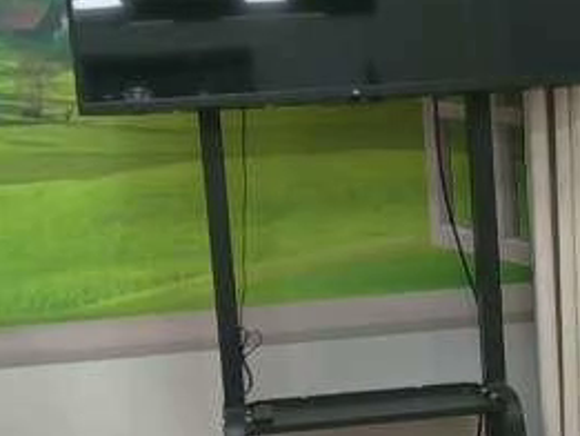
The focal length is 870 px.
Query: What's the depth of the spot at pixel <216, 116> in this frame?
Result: That's 1.685 m.
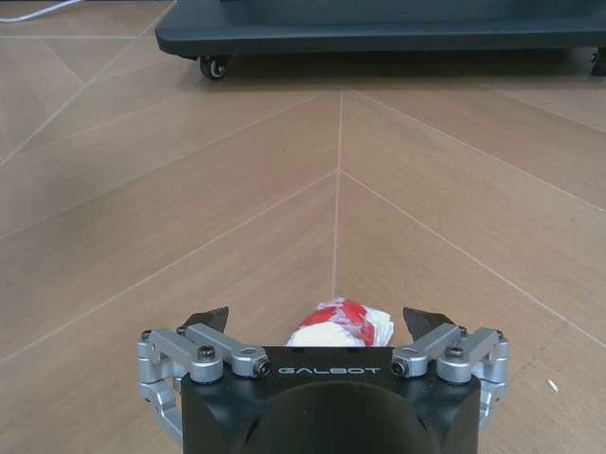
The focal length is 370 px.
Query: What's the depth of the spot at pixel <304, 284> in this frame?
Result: That's 0.306 m.
